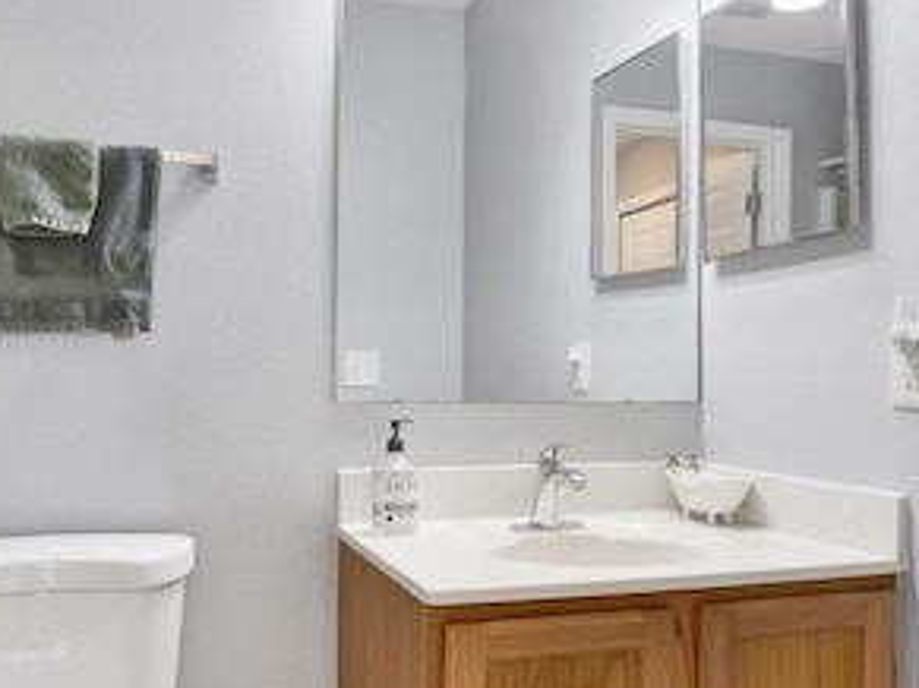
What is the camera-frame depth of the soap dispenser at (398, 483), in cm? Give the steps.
Edge pixels: (395, 418), (395, 535)
Real size parallel to the image plane ≈ 21.3 cm
Size in the image = 535 - 418 = 117 px
Focal length ≈ 970 px
Depth = focal length · real size / size in the image = 970 · 21.3 / 117 = 176.6 cm
